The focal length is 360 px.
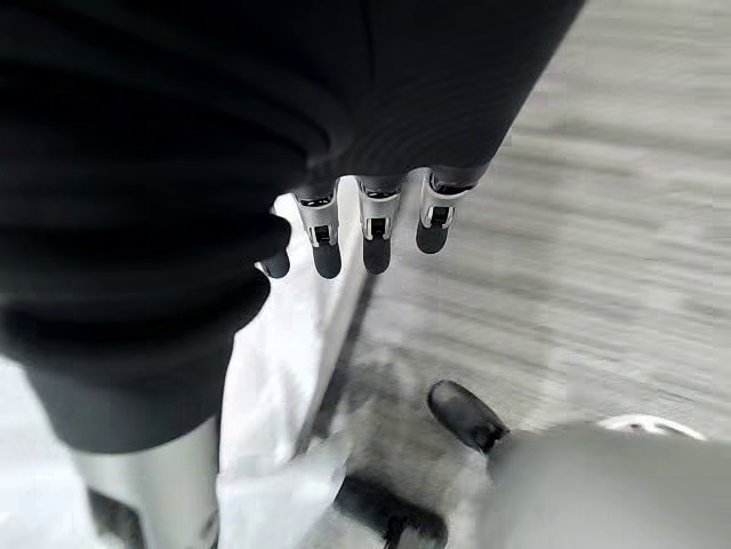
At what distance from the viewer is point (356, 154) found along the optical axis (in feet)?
0.24

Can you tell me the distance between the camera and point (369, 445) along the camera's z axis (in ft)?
2.11

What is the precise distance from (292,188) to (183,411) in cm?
4.7

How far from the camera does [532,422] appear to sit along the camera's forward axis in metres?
0.61

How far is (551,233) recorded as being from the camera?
627 millimetres

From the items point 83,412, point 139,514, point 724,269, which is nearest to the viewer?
point 83,412

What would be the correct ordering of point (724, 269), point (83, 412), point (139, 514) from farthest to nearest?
point (724, 269), point (139, 514), point (83, 412)

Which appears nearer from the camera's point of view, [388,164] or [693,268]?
[388,164]

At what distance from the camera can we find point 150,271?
2.05 inches

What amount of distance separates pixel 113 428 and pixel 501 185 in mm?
707

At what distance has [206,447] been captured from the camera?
3.33 inches

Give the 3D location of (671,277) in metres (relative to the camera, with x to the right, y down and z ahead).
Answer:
(0.514, -0.024, 0.575)

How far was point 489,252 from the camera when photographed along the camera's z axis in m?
0.66

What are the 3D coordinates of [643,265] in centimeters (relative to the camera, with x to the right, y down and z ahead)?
(47.8, -4.3, 58.6)

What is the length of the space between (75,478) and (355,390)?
17.12 inches

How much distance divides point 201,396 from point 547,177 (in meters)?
0.71

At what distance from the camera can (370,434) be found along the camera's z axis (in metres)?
0.65

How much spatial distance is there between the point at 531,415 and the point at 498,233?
321 mm

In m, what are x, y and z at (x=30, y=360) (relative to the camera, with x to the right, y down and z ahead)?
(-0.045, 0.010, 0.051)

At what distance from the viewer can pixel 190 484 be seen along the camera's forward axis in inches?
3.44

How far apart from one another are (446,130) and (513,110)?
1.4 centimetres

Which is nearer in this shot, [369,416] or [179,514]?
[179,514]

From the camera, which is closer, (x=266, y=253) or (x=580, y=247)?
(x=266, y=253)
